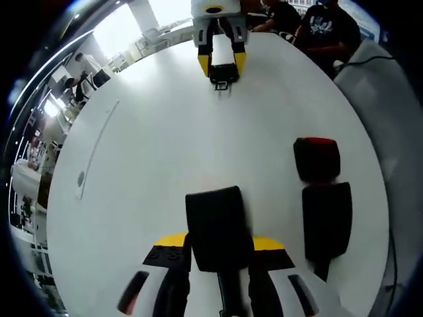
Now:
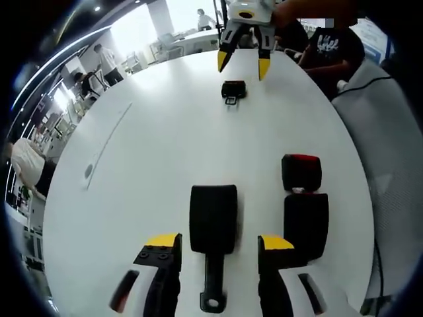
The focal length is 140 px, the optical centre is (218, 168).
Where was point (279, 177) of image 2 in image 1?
[293, 167]
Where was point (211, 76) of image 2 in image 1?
hidden
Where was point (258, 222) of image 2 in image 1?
[273, 221]
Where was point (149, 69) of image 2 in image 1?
[135, 64]
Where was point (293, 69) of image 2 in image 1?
[286, 50]
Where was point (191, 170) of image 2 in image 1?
[188, 166]
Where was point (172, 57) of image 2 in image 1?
[158, 50]
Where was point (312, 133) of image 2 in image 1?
[319, 114]
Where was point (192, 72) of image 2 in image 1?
[179, 62]
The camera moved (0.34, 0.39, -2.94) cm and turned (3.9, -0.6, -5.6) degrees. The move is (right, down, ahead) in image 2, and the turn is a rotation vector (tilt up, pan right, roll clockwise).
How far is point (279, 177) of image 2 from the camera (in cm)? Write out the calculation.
Same point in image 1: (293, 167)
Lens distortion: too large to triangulate
Depth ≈ 17.1 cm
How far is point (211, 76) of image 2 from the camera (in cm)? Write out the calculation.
Same point in image 1: hidden, so can't triangulate
Depth ≈ 33.5 cm
